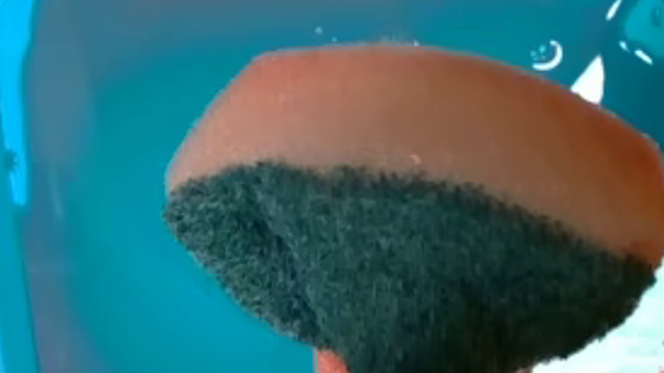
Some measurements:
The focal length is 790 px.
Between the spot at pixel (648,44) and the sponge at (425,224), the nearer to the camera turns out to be the sponge at (425,224).
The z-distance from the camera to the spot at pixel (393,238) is 7.8 cm.
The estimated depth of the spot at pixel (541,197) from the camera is 7.5 cm.
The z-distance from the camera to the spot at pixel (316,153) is 7.8 cm.
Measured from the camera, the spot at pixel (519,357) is 8.2 cm away.
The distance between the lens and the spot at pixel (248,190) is 8.4 cm.
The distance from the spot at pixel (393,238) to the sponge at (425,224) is 0.4 cm.
